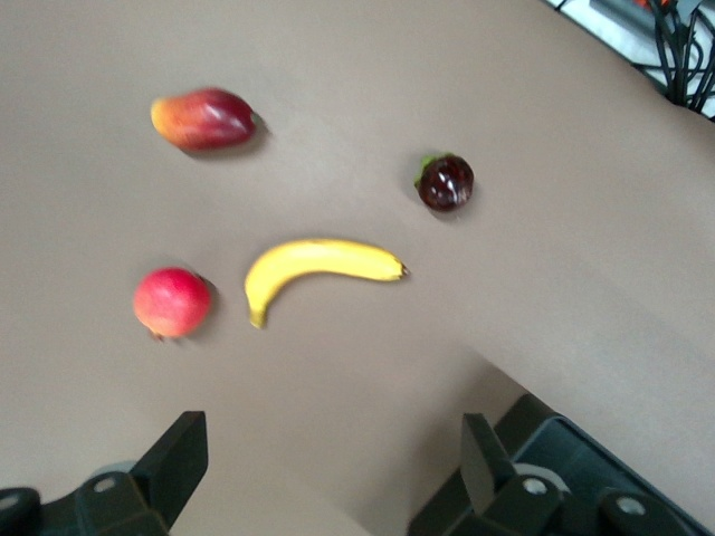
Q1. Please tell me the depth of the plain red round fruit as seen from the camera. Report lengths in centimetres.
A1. 47.1

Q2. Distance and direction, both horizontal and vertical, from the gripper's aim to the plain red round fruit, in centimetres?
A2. left by 19.6; up by 0.3

